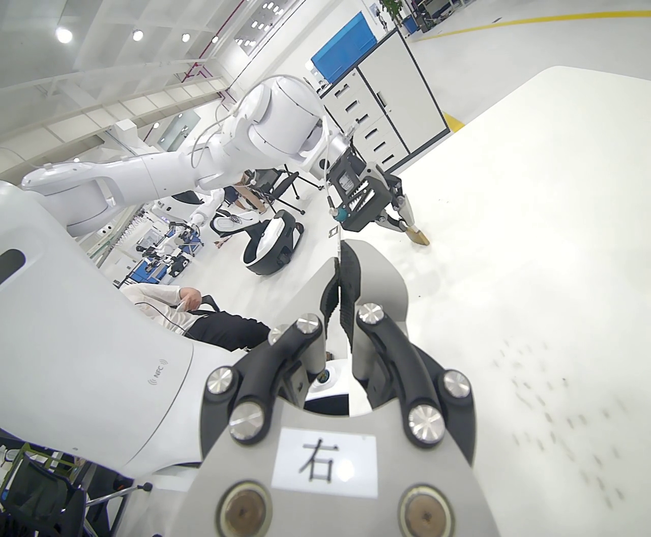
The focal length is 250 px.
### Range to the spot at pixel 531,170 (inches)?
~14.0 inches

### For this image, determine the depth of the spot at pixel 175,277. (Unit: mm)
~5281 millimetres

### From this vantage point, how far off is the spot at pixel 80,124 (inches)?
~146.2 inches

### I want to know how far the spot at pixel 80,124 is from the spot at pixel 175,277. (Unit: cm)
~324.9 centimetres

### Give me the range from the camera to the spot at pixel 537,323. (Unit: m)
~0.239 metres

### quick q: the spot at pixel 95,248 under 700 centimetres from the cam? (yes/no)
yes

